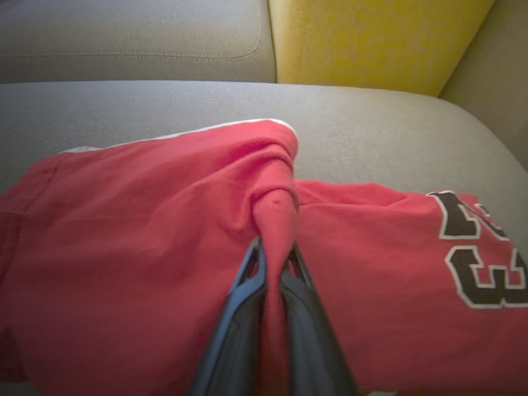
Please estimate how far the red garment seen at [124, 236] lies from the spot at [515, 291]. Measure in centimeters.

25.6

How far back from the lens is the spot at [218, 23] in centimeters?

57.0

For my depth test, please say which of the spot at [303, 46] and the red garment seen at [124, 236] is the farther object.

spot at [303, 46]

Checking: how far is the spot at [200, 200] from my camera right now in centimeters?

12.7

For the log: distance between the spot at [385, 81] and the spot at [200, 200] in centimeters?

49.3

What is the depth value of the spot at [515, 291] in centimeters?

18.0

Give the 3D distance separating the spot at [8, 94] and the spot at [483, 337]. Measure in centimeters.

54.5

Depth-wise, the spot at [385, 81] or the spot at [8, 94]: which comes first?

spot at [8, 94]

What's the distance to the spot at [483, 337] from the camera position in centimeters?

16.0

